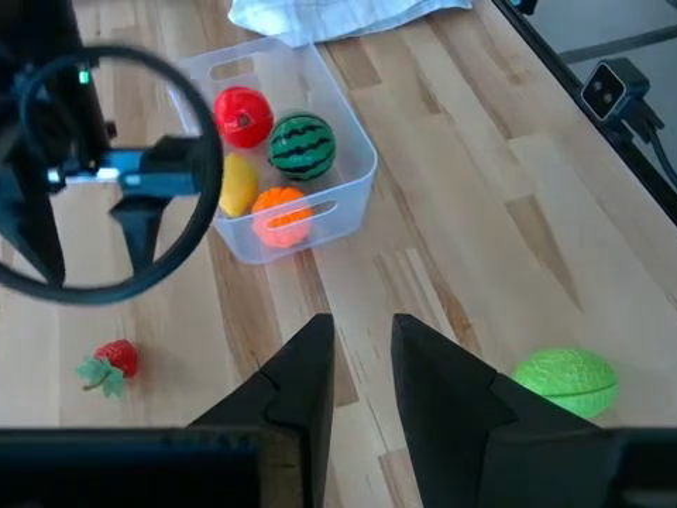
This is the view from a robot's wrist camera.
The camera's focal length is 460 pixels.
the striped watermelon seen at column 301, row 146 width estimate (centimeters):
6
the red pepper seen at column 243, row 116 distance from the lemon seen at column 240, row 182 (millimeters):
82
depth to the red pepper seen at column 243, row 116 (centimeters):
44
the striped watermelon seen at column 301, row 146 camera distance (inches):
16
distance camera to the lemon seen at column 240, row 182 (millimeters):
399
